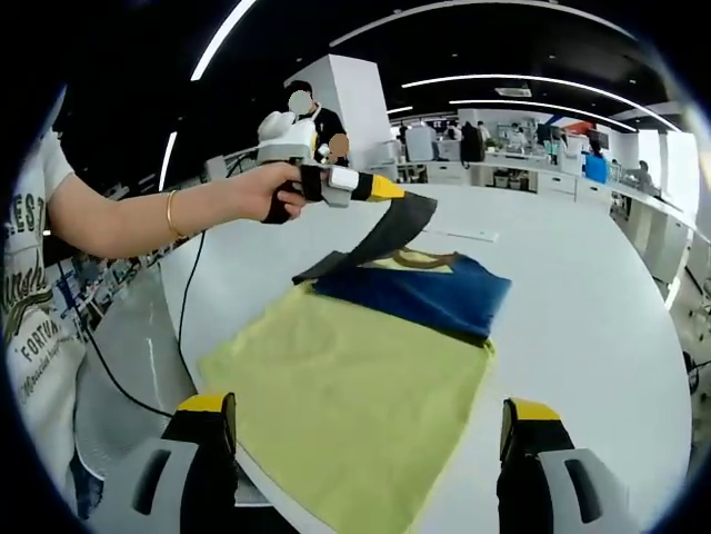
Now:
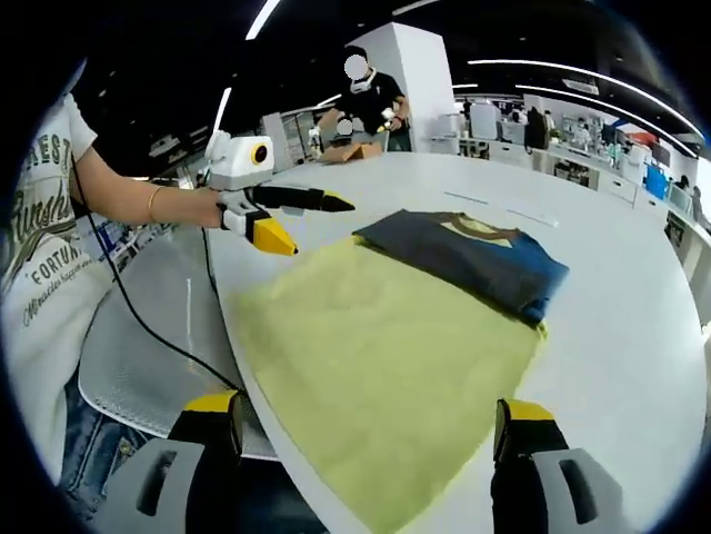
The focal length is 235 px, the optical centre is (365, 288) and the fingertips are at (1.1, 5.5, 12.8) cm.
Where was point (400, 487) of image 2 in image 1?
[383, 509]
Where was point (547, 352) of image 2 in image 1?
[496, 367]
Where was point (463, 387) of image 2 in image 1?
[424, 413]
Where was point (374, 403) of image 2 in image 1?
[345, 441]
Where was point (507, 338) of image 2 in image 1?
[457, 361]
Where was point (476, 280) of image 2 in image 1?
[422, 311]
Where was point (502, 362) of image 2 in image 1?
[456, 383]
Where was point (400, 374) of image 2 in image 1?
[363, 411]
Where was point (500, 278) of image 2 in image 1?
[444, 305]
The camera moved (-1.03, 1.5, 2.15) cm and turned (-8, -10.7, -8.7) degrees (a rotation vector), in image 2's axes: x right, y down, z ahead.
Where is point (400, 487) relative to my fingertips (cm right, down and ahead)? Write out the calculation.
In image 1: (383, 509)
Lens distortion: too large to triangulate
Estimated depth ≈ 12.2 cm
Right of the camera ≈ 2.5 cm
Down from the camera ≈ 14.2 cm
Offset = (right, down, depth) - fingertips = (2.5, 14.2, 12.2) - (1.1, 5.5, 12.8) = (1.4, 8.7, -0.6) cm
Between the fingers? no
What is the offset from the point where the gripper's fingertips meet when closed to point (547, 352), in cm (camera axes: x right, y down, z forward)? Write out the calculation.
In image 1: (496, 367)
Lens distortion: too large to triangulate
Estimated depth ≈ 17.8 cm
Right of the camera ≈ 18.2 cm
Down from the camera ≈ 6.4 cm
Offset = (right, down, depth) - fingertips = (18.2, 6.4, 17.8) - (1.1, 5.5, 12.8) = (17.1, 0.9, 5.0) cm
Between the fingers? no
